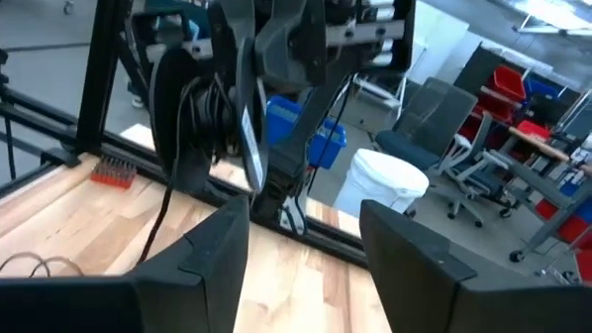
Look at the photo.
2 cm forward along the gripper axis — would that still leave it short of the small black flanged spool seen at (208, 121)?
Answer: Yes
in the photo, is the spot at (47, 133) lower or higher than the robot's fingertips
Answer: Higher
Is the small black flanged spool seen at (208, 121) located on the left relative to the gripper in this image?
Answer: Yes
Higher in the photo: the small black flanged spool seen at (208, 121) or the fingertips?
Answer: The small black flanged spool seen at (208, 121)
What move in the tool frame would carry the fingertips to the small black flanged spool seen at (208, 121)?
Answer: Left: 3.9 cm, up: 2.3 cm, forward: 3.2 cm
